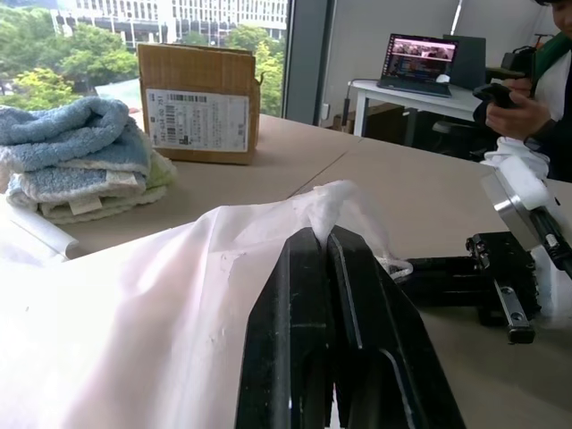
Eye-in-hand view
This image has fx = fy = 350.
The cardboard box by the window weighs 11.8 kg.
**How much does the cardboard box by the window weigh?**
The cardboard box weighs 11.8 kg.

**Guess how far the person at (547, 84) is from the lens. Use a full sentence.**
Seen from the camera, the person at (547, 84) lies at a depth of 95 centimeters.

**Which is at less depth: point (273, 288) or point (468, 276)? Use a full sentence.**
In the comparison between point (273, 288) and point (468, 276), the closer to the camera is point (273, 288).

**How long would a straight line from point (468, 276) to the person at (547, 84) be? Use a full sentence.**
The real-world distance between point (468, 276) and the person at (547, 84) is approximately 103 centimeters.

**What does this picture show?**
A black robot gripper holds a piece of thin white material over a table near a window, with folded towels and a box nearby and someone holding a phone on the right.

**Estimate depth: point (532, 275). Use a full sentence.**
Looking through the camera, point (532, 275) is about 19 centimeters away.

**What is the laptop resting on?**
On a white table

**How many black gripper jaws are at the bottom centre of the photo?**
There are two black gripper jaws.

